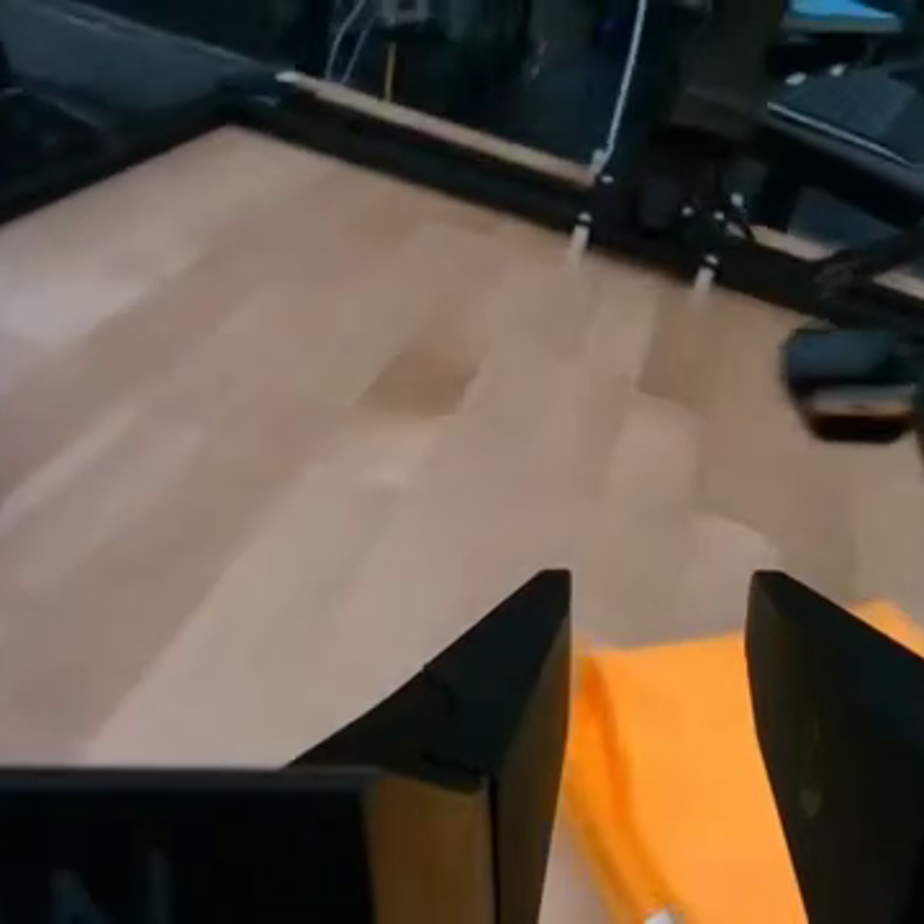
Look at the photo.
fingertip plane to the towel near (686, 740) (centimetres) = 17
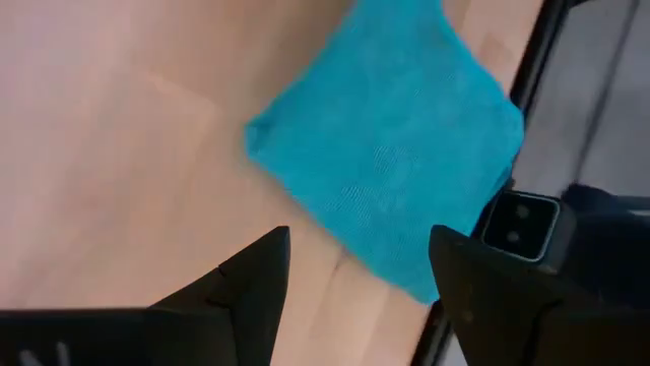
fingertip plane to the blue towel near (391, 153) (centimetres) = 9
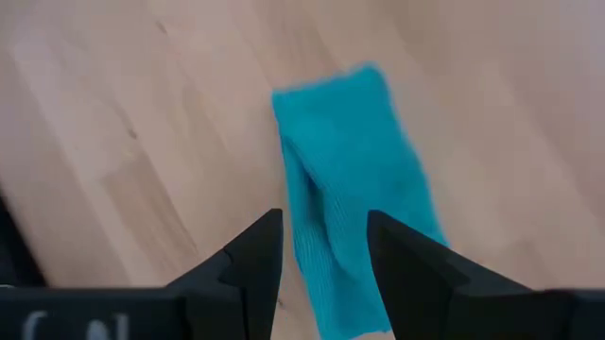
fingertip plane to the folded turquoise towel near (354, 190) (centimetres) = 6
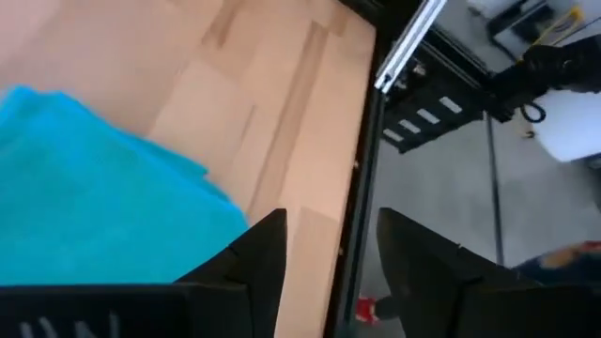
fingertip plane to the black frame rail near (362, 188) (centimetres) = 19
